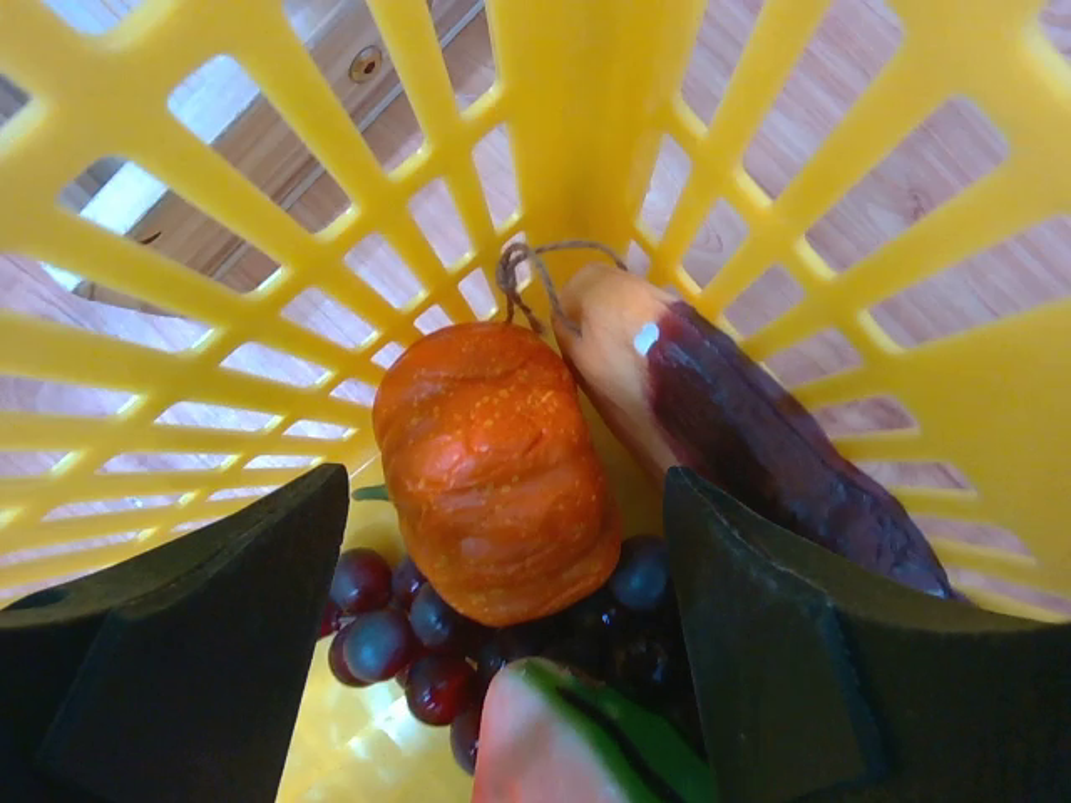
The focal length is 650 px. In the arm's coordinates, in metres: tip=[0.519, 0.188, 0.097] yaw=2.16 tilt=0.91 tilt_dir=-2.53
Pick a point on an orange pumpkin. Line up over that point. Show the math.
Orange pumpkin: pixel (491, 467)
Spot straight below the gripper: (502, 482)
Gap right in the picture: about -0.001 m
Gap up in the picture: about 0.003 m
Picture right, in the arm's axes = (cos(yaw), sin(yaw)) = (cos(2.16), sin(2.16)) = (-0.556, 0.831)
Picture up, in the arm's axes = (-sin(yaw), cos(yaw)) = (-0.831, -0.556)
Move = gap right * picture right + gap up * picture up = -0.001 * (-0.556, 0.831) + 0.003 * (-0.831, -0.556) = (-0.002, -0.002) m
New position = tip + move = (0.519, 0.188) + (-0.002, -0.002) = (0.517, 0.186) m
Distance to move = sqrt((-0.002)^2 + (-0.002)^2) = 0.003 m
Lined up to begin with (within 0.02 m)? 0.003 < 0.02, so yes
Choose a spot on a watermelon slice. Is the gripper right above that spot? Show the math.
Watermelon slice: pixel (553, 746)
Spot straight below the gripper: (502, 482)
Gap right in the picture: about 0.011 m
Gap up in the picture: about -0.053 m
Picture right, in the arm's axes = (cos(yaw), sin(yaw)) = (cos(2.16), sin(2.16)) = (-0.556, 0.831)
Picture up, in the arm's axes = (-sin(yaw), cos(yaw)) = (-0.831, -0.556)
Move = gap right * picture right + gap up * picture up = 0.011 * (-0.556, 0.831) + (-0.053) * (-0.831, -0.556) = (0.038, 0.039) m
New position = tip + move = (0.519, 0.188) + (0.038, 0.039) = (0.557, 0.227) m
Distance to move = sqrt(0.038^2 + 0.039^2) = 0.054 m
Lined up (within 0.02 m)? 0.054 >= 0.02, so no
